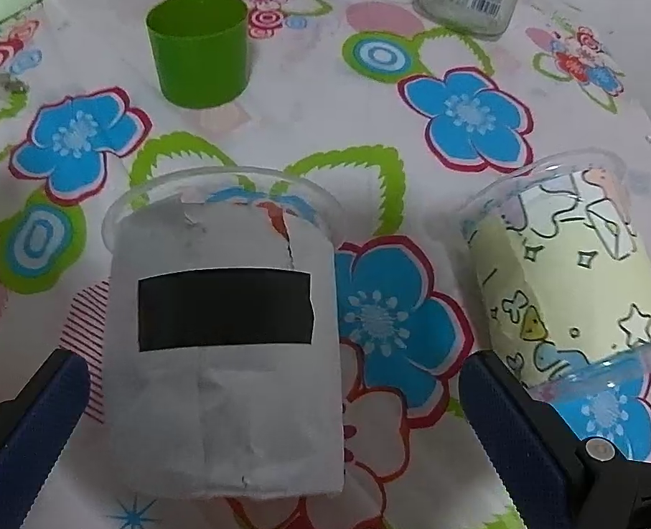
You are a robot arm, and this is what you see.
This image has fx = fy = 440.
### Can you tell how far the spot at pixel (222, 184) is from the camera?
0.189 meters

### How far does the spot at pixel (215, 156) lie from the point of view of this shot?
0.197 meters

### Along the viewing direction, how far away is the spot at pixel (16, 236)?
0.163 meters

